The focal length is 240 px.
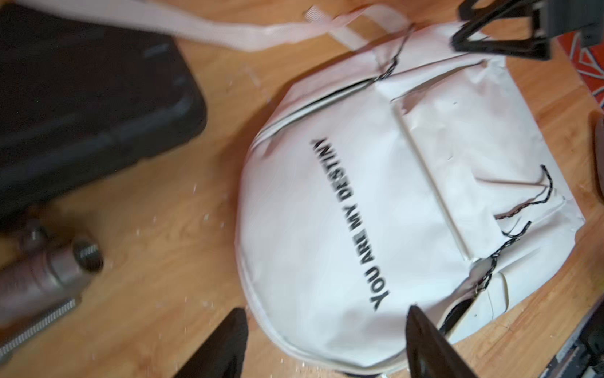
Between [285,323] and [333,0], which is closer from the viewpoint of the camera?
[285,323]

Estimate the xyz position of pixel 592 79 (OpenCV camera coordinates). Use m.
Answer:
(0.619, -0.217, 0.459)

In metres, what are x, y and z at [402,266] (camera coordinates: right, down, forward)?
(0.104, 0.074, 0.245)

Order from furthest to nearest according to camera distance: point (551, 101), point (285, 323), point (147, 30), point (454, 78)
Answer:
point (551, 101)
point (454, 78)
point (147, 30)
point (285, 323)

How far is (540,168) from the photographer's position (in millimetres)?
298

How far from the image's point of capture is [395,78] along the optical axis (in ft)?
0.964

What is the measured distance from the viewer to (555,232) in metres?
0.285

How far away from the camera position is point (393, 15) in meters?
0.361

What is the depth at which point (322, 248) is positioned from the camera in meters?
0.223

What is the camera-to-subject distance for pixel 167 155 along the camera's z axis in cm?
27.7

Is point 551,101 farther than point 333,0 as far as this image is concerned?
Yes

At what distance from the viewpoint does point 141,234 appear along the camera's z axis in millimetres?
261

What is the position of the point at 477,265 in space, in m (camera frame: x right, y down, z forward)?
(0.209, 0.085, 0.276)

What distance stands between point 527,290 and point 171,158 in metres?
0.444

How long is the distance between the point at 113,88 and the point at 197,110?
2.46 inches

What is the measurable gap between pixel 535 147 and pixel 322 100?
0.294 meters

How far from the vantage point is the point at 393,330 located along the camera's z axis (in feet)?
0.749

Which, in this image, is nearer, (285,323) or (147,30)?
(285,323)

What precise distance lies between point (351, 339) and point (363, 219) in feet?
0.335

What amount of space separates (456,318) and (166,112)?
347 mm

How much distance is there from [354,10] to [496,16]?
8.26 inches

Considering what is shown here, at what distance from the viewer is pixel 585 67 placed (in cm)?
45.9

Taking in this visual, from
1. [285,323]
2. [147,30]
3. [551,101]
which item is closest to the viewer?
[285,323]
